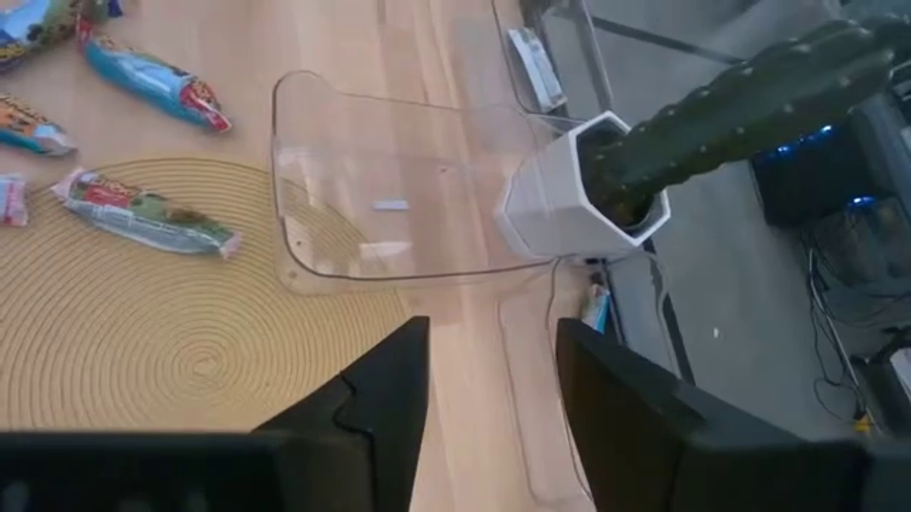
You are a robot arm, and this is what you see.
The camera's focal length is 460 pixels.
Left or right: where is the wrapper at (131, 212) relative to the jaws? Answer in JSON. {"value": "left"}
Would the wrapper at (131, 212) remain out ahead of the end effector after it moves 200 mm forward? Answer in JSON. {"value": true}
